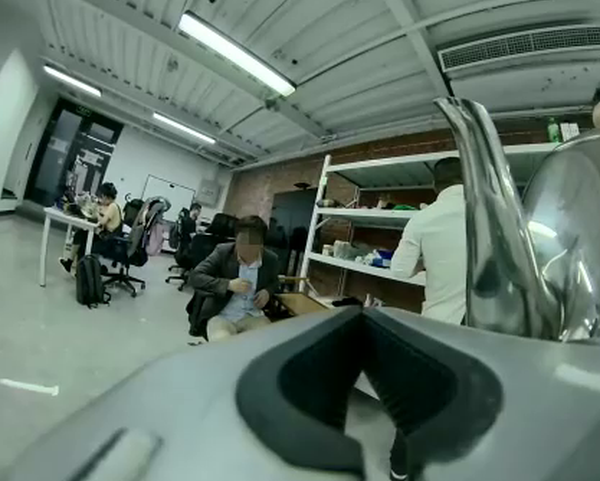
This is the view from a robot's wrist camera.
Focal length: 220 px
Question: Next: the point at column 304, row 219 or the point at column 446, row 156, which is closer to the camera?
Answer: the point at column 446, row 156

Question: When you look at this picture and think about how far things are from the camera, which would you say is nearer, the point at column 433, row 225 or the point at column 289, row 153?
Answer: the point at column 433, row 225

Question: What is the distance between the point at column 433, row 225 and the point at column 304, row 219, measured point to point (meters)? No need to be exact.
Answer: 1.8 m

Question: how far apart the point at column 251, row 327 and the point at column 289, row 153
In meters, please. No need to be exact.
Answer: 3.0 m

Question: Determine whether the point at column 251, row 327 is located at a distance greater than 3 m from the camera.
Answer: no

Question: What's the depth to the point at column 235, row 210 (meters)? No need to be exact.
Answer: 5.2 m

